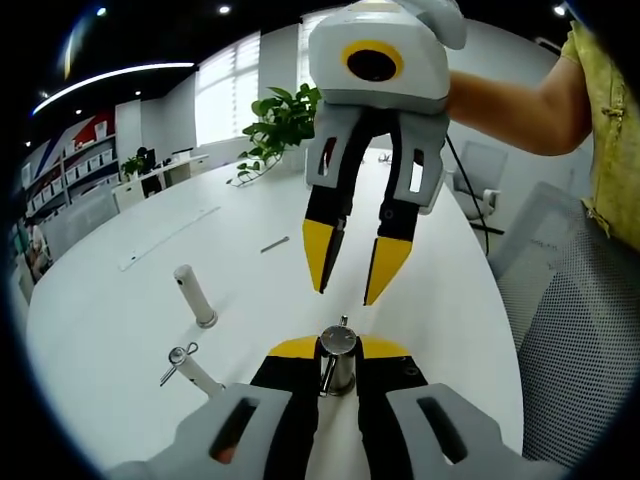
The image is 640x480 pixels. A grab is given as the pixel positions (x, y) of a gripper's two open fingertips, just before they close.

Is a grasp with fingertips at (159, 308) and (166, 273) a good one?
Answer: No

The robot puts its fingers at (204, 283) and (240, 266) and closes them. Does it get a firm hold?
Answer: No

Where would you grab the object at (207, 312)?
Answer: [[174, 310], [214, 282]]

